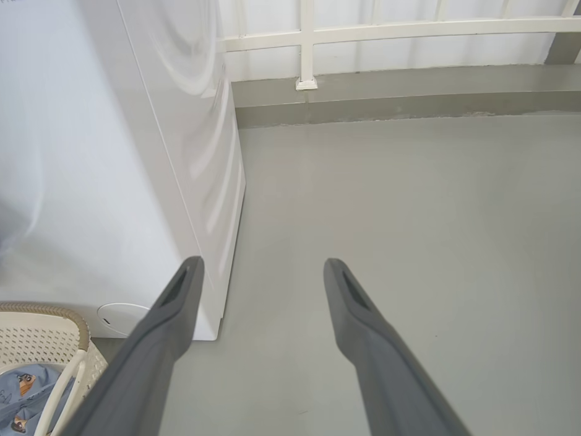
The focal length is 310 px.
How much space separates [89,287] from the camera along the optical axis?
34.6 cm

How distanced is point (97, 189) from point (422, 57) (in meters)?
1.118

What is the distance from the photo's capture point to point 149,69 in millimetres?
236

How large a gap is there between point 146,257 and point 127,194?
0.086 metres

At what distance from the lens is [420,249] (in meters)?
0.583

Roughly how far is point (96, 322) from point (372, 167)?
0.667 meters

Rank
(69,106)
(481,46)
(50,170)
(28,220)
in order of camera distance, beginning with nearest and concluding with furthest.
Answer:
(69,106), (50,170), (28,220), (481,46)

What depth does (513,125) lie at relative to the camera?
2.929 ft

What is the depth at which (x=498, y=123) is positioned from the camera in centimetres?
90.9

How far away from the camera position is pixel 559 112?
925 millimetres

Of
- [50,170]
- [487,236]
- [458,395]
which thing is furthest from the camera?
[487,236]

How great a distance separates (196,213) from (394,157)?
609 millimetres

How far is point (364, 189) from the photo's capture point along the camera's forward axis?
2.363 ft

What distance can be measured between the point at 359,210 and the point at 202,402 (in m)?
0.461

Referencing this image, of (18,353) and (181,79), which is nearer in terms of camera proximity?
(181,79)

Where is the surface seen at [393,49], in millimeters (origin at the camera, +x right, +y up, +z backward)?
(330, 546, -1021)

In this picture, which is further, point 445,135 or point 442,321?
point 445,135

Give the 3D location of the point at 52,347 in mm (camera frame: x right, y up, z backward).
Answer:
(-345, -189, -402)

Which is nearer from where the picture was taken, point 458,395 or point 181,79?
point 181,79

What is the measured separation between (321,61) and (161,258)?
3.116 ft

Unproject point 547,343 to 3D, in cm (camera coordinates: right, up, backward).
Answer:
(35.3, -17.2, -45.0)

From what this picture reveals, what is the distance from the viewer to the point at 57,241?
289 millimetres

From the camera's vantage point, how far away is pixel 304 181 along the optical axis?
29.58 inches
